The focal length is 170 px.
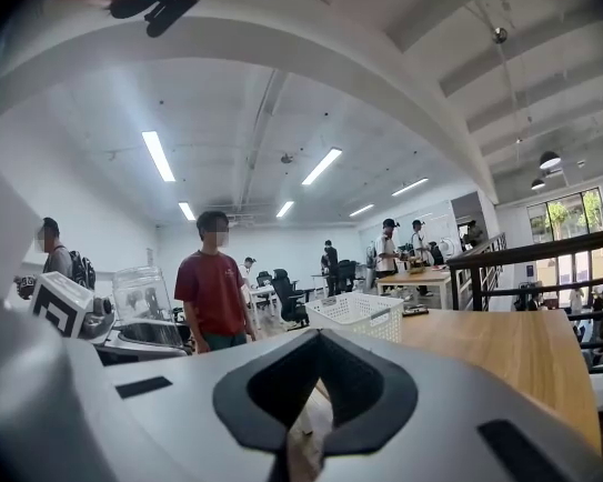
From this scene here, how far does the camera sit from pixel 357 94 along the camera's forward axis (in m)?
0.851

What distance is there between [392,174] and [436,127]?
412.2 cm

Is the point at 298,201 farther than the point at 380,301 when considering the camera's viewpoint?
Yes

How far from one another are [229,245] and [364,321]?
5.589 m

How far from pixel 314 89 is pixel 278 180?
8.633 feet

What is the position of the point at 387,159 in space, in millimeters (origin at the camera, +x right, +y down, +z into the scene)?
(2224, -2199, 3887)

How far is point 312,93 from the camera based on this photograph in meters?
2.075

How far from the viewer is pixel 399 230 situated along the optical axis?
5.194 metres

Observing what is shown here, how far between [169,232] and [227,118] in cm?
448.7

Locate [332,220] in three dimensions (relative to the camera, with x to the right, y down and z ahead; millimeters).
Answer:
(1148, -771, 6143)

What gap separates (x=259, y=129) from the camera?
2.559 meters

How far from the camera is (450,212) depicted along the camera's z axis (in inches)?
147.23

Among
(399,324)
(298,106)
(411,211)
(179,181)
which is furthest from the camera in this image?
(411,211)

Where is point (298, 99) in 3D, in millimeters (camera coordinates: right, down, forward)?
(-98, -2162, 2156)

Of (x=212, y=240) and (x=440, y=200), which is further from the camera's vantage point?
(x=440, y=200)

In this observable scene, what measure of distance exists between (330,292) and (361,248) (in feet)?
9.029

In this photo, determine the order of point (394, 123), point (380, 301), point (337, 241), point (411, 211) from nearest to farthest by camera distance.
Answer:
point (380, 301) → point (394, 123) → point (411, 211) → point (337, 241)

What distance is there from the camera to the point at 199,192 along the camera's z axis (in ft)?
13.627

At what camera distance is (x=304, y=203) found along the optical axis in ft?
19.925

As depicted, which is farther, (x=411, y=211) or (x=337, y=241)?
(x=337, y=241)

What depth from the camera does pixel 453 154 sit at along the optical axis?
4.715ft

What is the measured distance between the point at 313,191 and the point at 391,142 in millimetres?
2730

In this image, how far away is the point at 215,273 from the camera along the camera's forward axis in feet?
3.586
